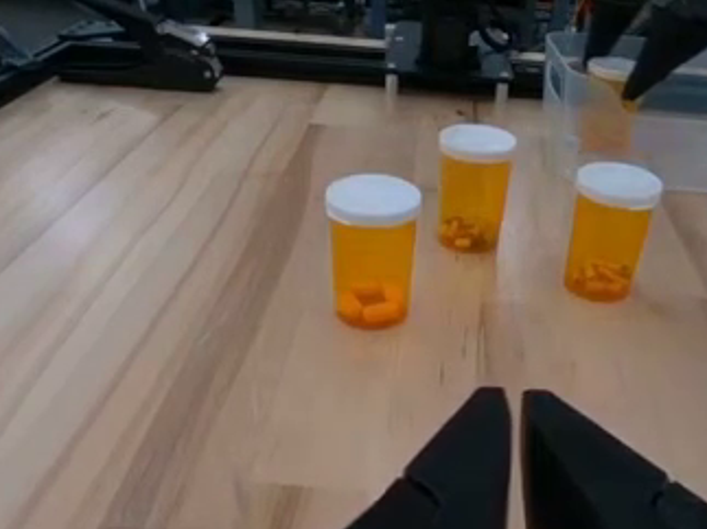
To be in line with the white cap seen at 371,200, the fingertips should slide 54 mm to the left.
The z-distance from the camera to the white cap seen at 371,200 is 341 mm.
